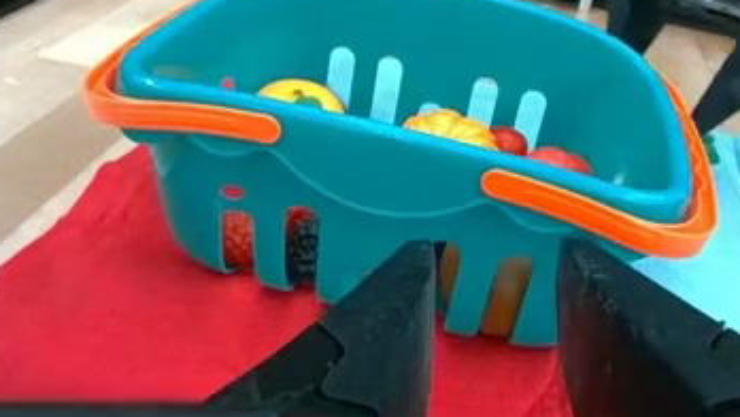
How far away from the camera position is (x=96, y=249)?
312mm

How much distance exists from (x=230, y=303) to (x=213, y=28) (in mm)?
125

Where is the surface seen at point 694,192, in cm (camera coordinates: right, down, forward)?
(12.0, -0.6, 24.4)

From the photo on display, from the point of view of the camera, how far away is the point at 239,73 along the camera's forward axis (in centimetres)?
35.1

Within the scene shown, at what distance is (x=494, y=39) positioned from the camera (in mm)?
352

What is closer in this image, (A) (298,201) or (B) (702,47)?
(A) (298,201)

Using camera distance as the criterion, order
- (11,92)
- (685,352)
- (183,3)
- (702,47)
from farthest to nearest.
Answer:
(702,47) → (183,3) → (11,92) → (685,352)

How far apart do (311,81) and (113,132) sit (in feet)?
0.371

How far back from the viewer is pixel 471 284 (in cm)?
26.1

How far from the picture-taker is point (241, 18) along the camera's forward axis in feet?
1.113

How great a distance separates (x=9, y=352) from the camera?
0.264 m

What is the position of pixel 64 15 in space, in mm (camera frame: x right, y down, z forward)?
(-219, -139, 508)

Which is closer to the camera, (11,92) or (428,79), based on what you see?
(428,79)

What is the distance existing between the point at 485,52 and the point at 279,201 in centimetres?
16.0

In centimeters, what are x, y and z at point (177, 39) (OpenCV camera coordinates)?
(-8.0, -7.2, 29.4)

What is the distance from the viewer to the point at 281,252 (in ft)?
0.907

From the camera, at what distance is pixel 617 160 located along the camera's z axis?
319 millimetres

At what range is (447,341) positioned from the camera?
28.8cm

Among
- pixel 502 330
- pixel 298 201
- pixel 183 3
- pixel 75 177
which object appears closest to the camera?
pixel 298 201

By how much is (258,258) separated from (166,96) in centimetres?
7.7

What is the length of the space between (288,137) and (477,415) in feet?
0.410

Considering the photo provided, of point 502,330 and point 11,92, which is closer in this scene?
point 502,330

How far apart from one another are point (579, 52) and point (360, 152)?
17.0cm
